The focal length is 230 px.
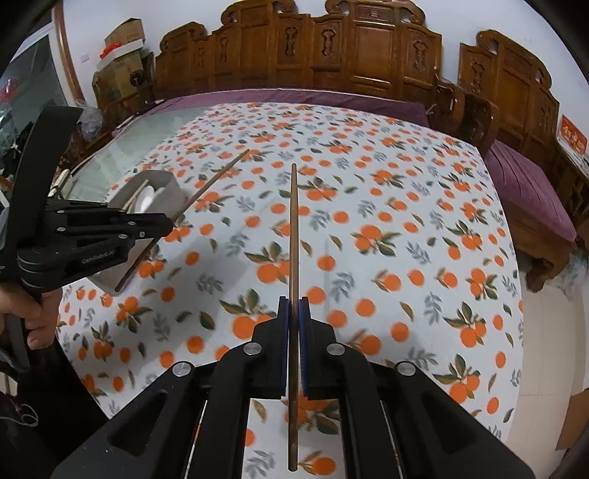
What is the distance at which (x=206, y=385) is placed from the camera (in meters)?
0.064

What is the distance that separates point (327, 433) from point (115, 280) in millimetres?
309

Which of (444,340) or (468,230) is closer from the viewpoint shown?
(444,340)

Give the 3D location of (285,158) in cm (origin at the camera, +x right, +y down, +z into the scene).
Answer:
(-1.4, -16.4, 38.9)

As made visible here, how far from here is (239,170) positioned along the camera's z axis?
0.379 m

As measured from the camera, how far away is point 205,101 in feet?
3.536

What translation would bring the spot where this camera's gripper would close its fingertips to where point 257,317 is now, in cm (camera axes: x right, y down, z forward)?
(-3.8, 3.4, 9.6)

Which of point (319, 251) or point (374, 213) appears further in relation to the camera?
point (374, 213)

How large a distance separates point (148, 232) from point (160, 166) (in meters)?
0.366

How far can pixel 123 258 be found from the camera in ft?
0.402

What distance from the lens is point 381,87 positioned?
2.870ft

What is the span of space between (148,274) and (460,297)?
40.2cm

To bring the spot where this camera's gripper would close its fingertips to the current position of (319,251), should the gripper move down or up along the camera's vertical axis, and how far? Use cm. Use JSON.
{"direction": "up", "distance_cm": 3.3}

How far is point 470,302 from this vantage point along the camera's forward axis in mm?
207

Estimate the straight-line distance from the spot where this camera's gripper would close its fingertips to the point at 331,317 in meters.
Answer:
0.103

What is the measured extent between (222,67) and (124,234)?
1586 millimetres

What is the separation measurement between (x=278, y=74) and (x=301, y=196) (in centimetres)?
118.1

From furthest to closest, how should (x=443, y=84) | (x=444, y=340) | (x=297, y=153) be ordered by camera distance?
1. (x=443, y=84)
2. (x=297, y=153)
3. (x=444, y=340)

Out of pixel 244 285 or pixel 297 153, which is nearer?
pixel 244 285

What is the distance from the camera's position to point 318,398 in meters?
0.067

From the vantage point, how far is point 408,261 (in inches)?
9.79

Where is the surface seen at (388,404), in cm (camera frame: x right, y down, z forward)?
(3.3, 5.4, 6.0)

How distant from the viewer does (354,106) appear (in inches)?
32.28

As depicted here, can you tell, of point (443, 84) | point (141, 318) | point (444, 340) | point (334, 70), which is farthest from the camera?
point (334, 70)

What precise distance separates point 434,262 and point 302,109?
0.516m

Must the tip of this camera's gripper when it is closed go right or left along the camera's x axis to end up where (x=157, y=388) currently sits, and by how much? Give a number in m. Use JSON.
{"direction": "left", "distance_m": 0.044}

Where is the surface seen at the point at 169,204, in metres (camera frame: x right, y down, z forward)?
(-0.188, -0.067, 0.305)
